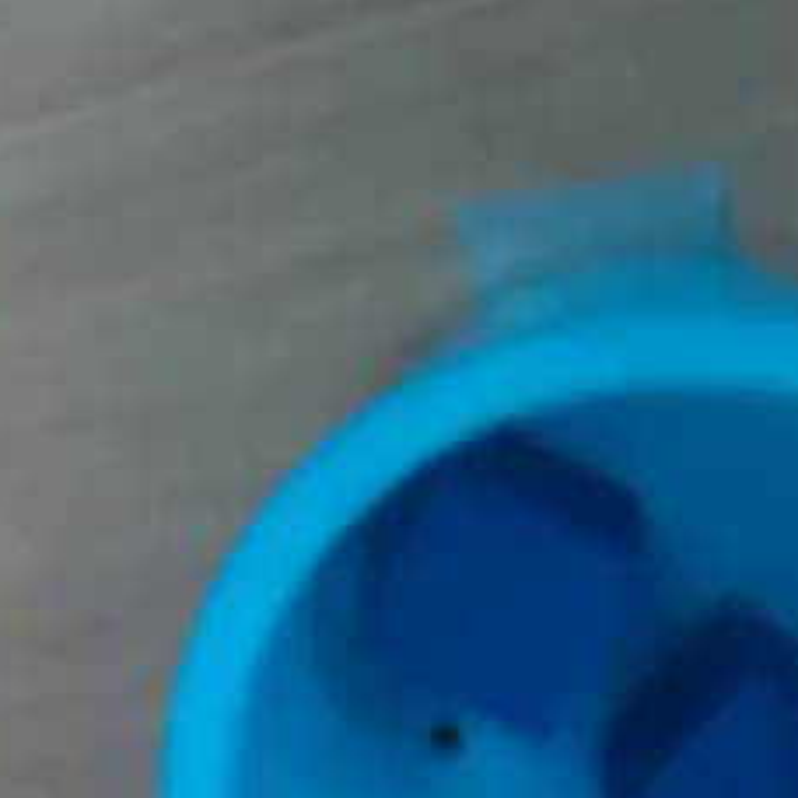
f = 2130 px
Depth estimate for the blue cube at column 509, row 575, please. 24.6 cm
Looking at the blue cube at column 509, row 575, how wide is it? 2.8 cm
